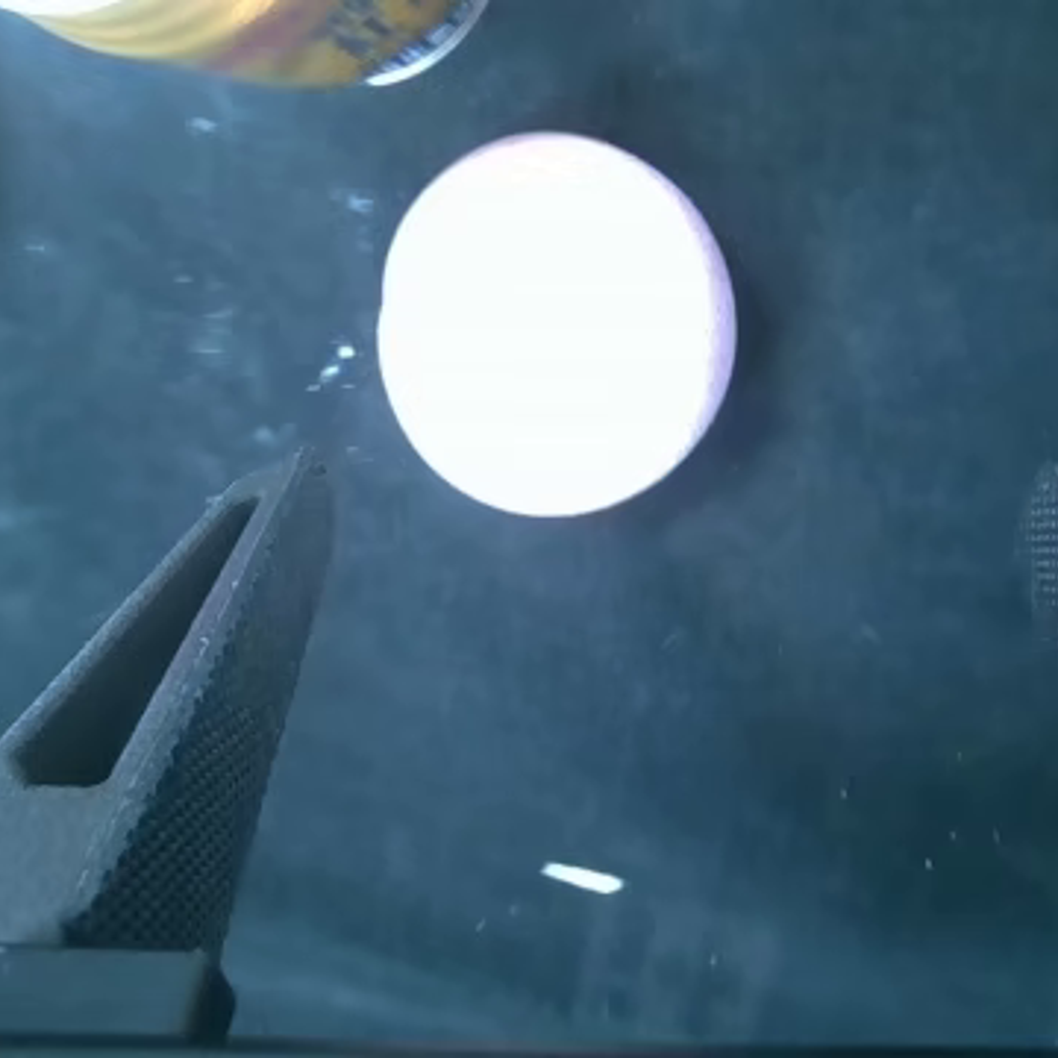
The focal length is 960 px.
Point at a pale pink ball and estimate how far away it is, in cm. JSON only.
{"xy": [559, 324], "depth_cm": 16.2}
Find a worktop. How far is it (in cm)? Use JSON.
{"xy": [903, 265], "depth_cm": 18.6}
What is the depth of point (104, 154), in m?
0.21
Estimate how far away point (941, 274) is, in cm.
18.5
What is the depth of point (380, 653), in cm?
24.2
